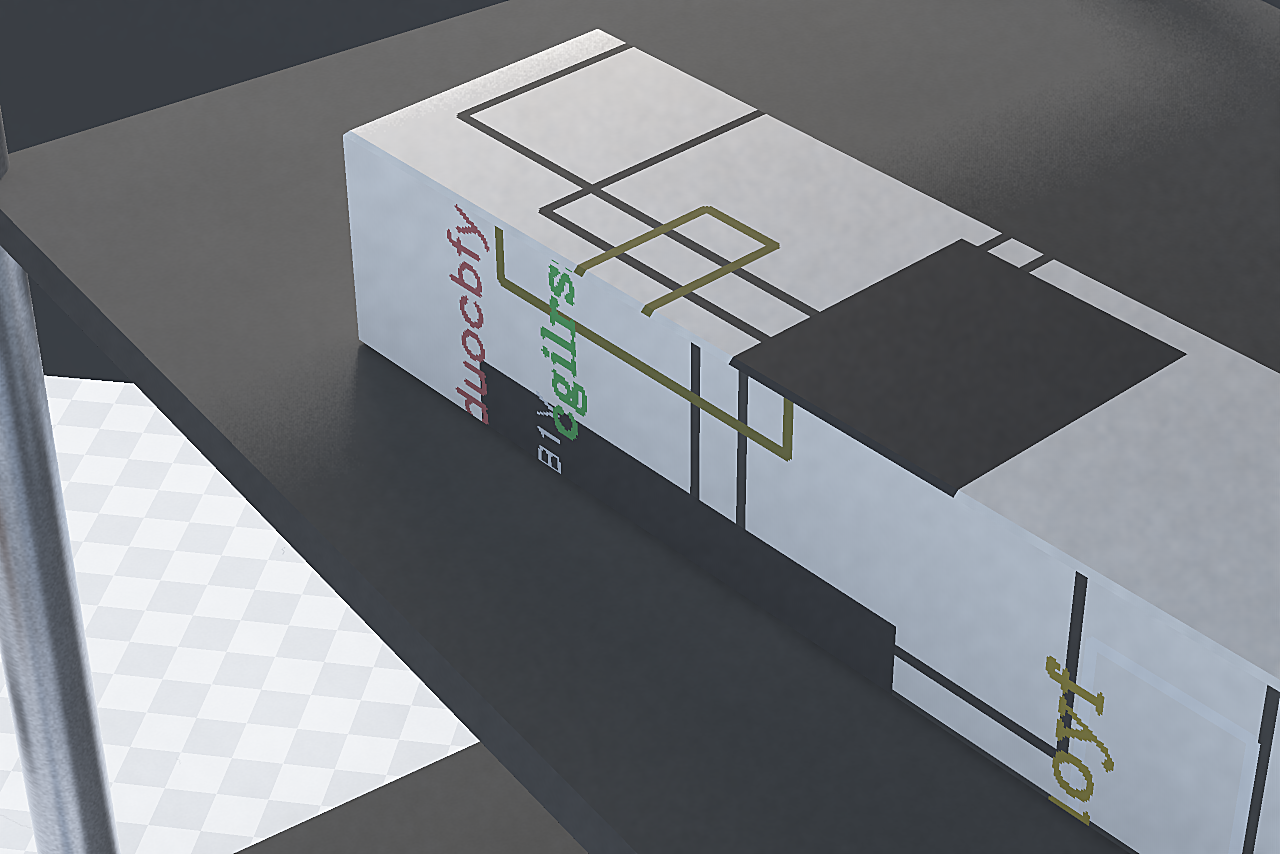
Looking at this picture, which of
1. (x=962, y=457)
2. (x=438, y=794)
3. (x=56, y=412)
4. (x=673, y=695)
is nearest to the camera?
(x=962, y=457)

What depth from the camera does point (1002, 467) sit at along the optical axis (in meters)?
0.326

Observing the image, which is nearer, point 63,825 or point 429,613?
point 429,613

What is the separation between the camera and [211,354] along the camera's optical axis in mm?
415

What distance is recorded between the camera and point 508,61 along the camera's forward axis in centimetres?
49.4

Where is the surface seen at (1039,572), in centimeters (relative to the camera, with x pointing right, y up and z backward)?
(4.7, -1.7, -31.6)

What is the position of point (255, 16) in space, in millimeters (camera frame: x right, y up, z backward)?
(-126, 134, -883)

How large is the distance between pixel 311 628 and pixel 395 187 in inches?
11.18

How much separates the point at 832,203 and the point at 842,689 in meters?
0.071

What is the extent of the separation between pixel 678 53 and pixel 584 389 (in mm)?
139

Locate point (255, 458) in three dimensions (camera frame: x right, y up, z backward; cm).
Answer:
(-5.6, -0.5, -39.3)

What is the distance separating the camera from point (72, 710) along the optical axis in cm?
52.5

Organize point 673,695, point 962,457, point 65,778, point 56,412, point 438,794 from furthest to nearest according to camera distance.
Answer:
point 56,412
point 438,794
point 65,778
point 673,695
point 962,457

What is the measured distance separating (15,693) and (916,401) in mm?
248

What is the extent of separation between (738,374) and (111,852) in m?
0.256

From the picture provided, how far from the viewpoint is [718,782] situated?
336 millimetres

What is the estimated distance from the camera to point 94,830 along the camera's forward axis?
544mm

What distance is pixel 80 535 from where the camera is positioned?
0.690 m

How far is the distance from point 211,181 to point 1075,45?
16.1 centimetres

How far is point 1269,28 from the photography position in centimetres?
50.3

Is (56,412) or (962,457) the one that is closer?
(962,457)

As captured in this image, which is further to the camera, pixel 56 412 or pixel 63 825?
pixel 56 412

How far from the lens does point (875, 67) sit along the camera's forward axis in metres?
0.491
